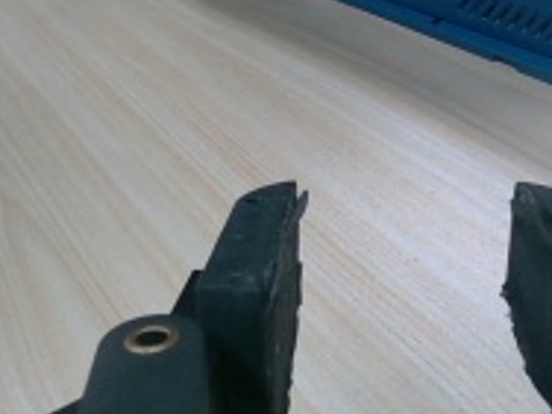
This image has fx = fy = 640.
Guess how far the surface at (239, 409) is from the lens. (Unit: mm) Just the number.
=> 78
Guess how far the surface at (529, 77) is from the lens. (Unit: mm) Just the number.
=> 248
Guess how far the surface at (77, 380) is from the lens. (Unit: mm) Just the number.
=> 209
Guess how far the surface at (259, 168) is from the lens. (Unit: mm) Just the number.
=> 253
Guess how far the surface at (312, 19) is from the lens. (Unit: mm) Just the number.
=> 317
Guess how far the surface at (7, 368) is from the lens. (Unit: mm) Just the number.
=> 220
